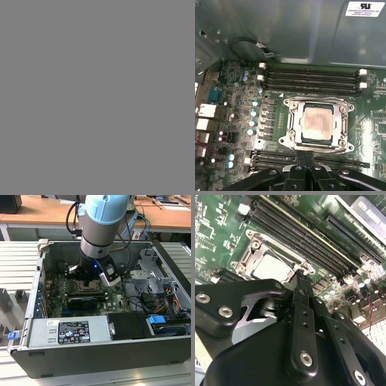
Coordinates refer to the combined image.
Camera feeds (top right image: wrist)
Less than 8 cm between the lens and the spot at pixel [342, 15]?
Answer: No.
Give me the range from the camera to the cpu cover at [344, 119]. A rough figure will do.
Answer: Estimated at 22 cm.
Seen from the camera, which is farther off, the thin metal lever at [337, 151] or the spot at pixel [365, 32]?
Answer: My answer is the thin metal lever at [337, 151].
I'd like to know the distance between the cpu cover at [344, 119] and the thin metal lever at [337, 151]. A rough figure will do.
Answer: About 4 cm.
